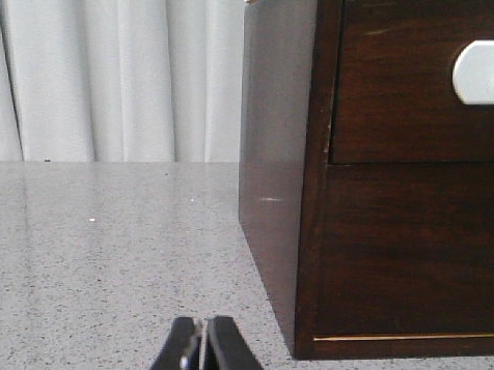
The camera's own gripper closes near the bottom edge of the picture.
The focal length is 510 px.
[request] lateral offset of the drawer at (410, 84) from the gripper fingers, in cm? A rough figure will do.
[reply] right: 10 centimeters
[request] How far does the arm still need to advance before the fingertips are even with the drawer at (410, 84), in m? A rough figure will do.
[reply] 0.16 meters
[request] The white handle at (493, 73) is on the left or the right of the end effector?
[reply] right
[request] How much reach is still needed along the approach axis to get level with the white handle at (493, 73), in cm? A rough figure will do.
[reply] 15 centimeters
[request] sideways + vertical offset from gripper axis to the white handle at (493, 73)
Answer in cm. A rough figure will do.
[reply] right: 14 centimeters, then up: 5 centimeters
